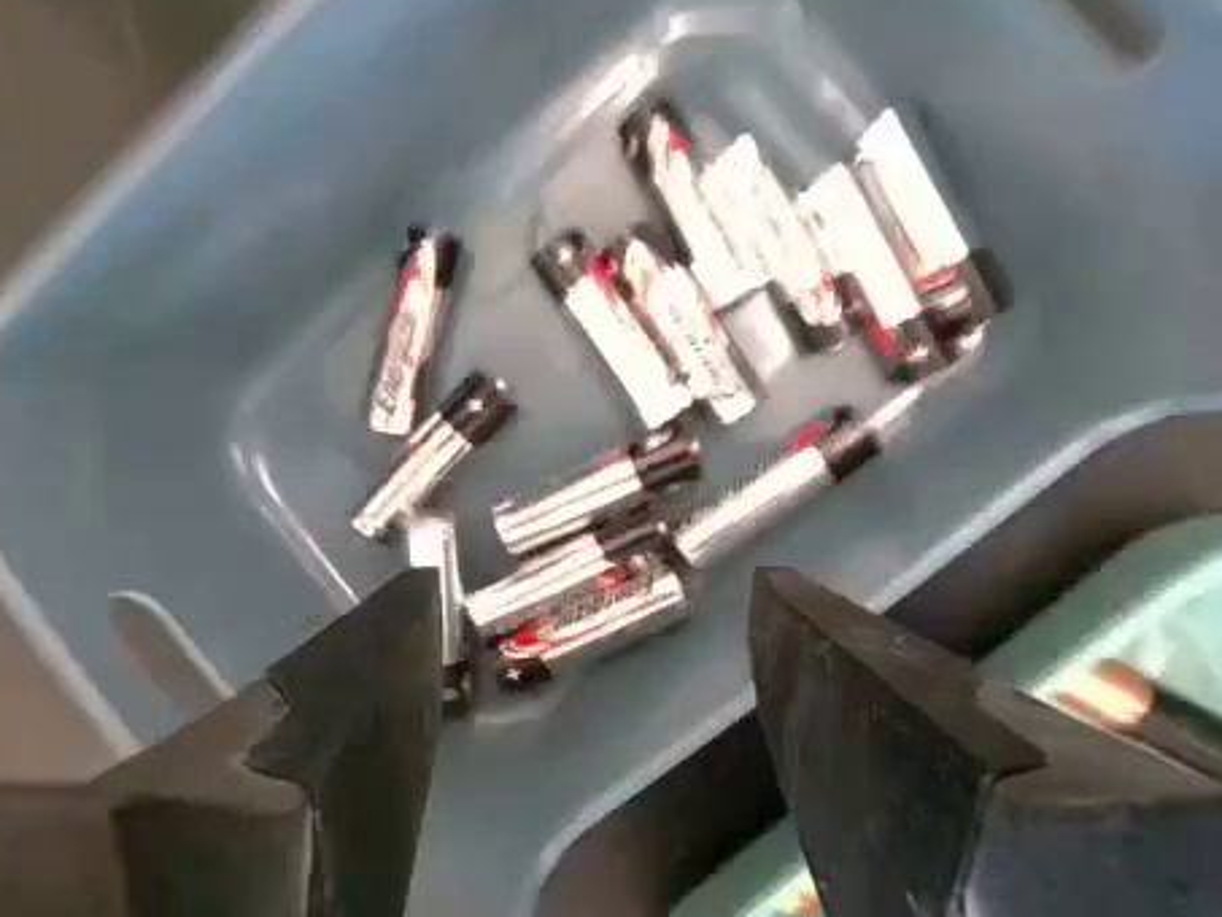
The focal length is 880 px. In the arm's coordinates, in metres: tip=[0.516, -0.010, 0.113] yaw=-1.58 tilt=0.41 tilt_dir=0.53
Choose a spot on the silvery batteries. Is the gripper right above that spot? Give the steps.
Silvery batteries: at (662, 481)
Spot straight below the gripper: (629, 542)
Error right in the image ≈ 0.006 m
Error up in the image ≈ 0.013 m
Image right, in the arm's axes = (cos(yaw), sin(yaw)) = (cos(-1.58), sin(-1.58)) = (-0.009, -1.000)
Image up, in the arm's axes = (-sin(yaw), cos(yaw)) = (1.000, -0.009)
Move = error right × image right + error up × image up = 0.006 × (-0.009, -1.000) + 0.013 × (1.000, -0.009) = (0.013, -0.006) m
New position = tip + move = (0.516, -0.010) + (0.013, -0.006) = (0.529, -0.016) m
Length of the move = √(0.013² + (-0.006)²) = 0.014 m
Lined up (within 0.02 m)? 0.014 < 0.02, so yes
